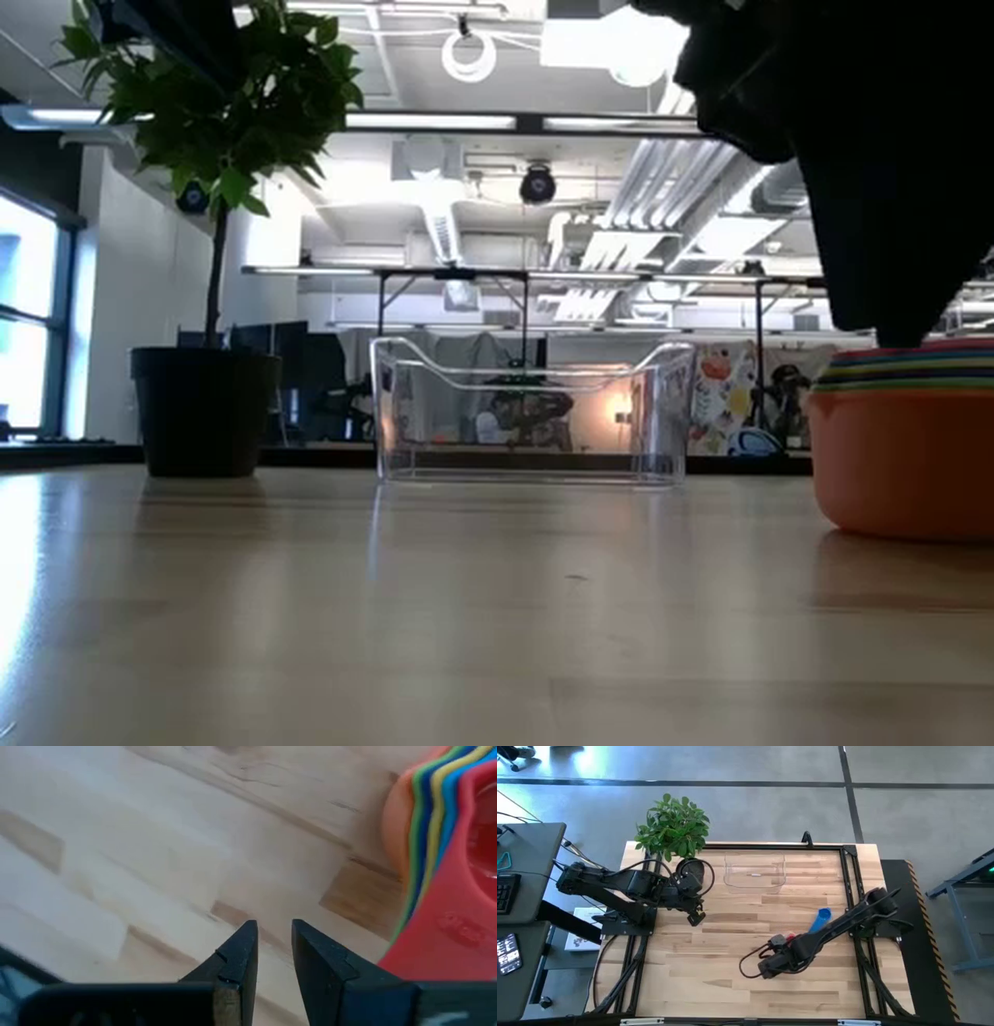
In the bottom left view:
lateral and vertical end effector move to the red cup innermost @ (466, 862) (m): right: 0.06; up: 0.03
